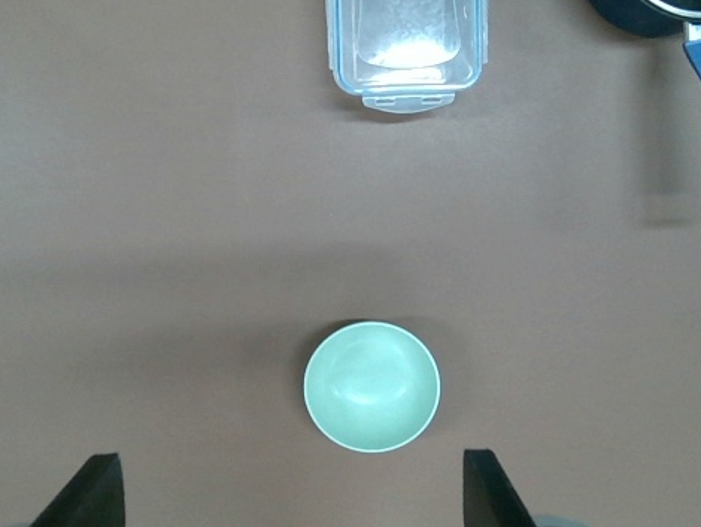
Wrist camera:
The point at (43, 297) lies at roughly 62.0 cm from the camera.
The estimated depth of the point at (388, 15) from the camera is 51.5 cm.
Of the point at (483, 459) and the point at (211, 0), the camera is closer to the point at (483, 459).
